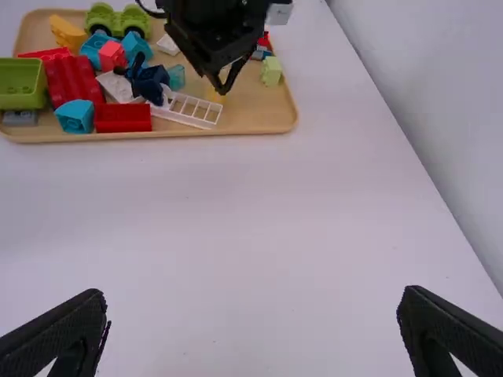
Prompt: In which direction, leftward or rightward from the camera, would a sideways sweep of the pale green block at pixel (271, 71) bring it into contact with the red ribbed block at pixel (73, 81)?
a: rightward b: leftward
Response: b

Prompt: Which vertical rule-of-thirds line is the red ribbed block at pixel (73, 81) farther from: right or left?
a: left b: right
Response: b

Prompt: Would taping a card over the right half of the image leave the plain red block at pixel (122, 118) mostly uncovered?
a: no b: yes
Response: b

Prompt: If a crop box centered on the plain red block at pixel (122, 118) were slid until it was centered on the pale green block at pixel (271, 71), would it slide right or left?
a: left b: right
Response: b

